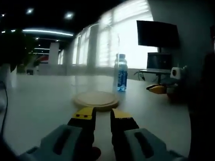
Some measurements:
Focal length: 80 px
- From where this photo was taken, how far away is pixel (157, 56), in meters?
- 0.917 meters, roughly.
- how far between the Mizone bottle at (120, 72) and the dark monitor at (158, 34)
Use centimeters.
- About 84.9 centimeters apart.
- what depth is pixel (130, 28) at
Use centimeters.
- Close to 139.3 centimeters.
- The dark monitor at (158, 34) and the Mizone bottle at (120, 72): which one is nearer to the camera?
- It's the Mizone bottle.
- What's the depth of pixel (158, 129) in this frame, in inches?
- Approximately 5.3 inches.
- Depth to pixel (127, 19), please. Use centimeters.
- That's 140.1 centimeters.
